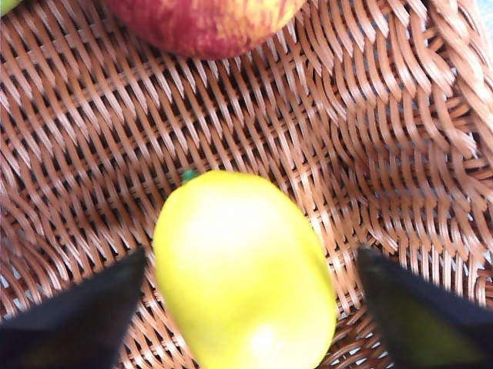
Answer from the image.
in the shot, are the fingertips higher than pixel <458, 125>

No.

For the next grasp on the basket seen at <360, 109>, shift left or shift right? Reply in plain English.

To reach the basket seen at <360, 109>, the hand has to go right.

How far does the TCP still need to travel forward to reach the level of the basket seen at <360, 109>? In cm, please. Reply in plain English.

Along where the gripper points, the separation between its tips and the basket seen at <360, 109> is 2.9 centimetres.

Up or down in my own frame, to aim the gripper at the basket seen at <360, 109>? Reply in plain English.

For pointing at the basket seen at <360, 109>, the required vertical shift in the gripper's own frame is up.

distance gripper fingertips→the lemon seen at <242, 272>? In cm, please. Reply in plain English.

Measured from the fingertips, the lemon seen at <242, 272> is 4.0 centimetres away.

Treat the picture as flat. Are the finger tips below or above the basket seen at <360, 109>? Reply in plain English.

The finger tips appear below the basket seen at <360, 109> in the picture.

